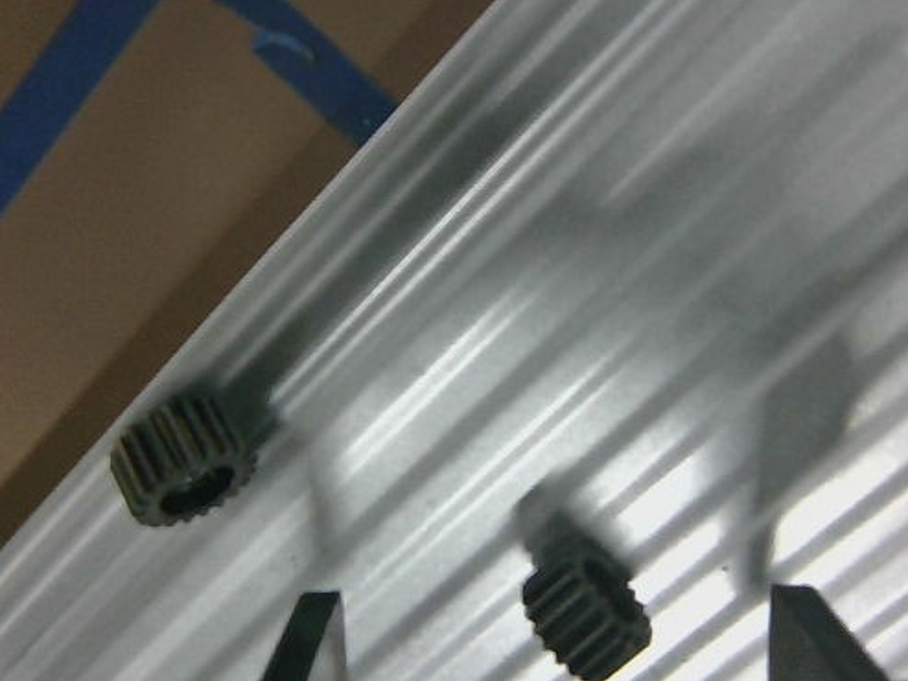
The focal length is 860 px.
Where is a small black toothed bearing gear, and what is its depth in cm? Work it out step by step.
Location: (177, 464)
Edge pixels: (146, 417), (209, 508)
Size in the image = √((209 - 146)² + (508 - 417)²) = 111 px
Real size ≈ 1.9 cm
Distance = focal length × real size / size in the image = 860 × 1.9 / 111 = 14.7 cm
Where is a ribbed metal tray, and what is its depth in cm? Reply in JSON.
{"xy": [704, 249], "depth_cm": 14.0}
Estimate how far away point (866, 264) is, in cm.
13.9
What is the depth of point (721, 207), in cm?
13.8
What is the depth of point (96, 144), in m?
0.143
